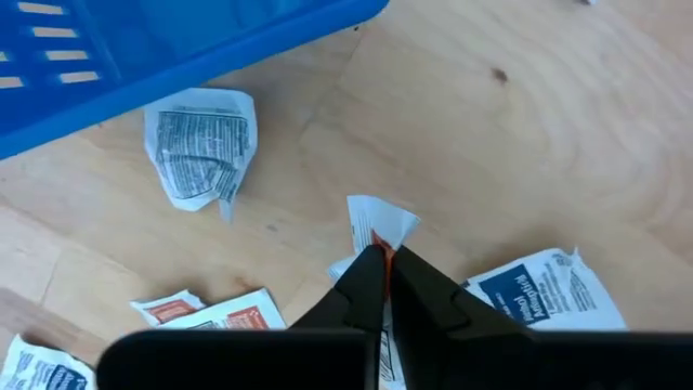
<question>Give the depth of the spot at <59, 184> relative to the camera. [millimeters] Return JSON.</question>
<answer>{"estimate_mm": 145}</answer>
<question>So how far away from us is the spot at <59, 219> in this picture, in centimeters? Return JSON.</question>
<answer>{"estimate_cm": 15.1}</answer>
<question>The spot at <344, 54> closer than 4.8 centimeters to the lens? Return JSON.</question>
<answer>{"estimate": false}</answer>
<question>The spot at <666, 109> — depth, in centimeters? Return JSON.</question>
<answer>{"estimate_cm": 11.6}</answer>
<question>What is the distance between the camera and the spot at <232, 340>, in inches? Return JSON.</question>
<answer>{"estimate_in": 1.4}</answer>
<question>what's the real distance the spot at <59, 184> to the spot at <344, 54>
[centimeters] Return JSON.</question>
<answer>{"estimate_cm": 13.0}</answer>
